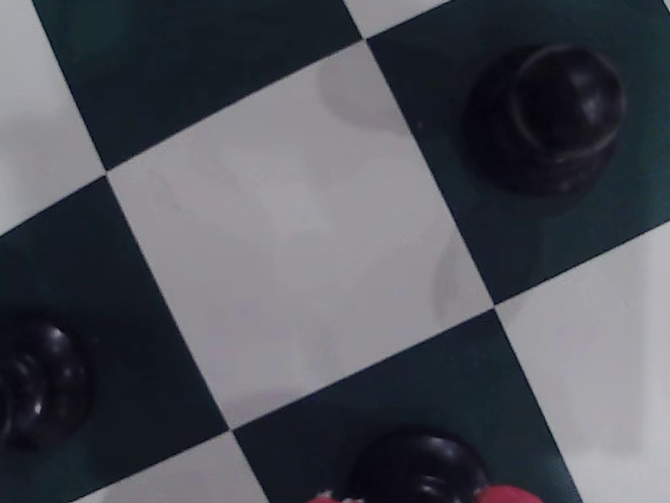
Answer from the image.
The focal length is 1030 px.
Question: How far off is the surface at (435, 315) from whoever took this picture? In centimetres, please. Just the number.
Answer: 12.6

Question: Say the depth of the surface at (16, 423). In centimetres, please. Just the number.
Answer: 12.1

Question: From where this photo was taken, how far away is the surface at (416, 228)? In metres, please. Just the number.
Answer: 0.126

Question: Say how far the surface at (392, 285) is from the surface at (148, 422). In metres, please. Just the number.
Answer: 0.037

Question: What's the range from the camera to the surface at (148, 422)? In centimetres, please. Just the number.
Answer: 13.1

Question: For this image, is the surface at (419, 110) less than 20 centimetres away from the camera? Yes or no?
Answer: yes

